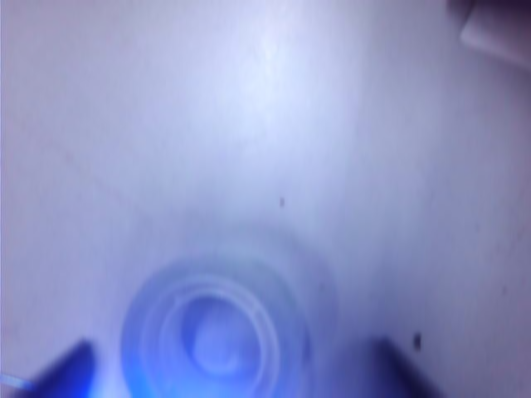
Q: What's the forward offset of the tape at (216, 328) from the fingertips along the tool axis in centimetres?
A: 1.3 cm
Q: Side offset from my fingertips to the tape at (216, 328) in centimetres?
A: 0.7 cm left
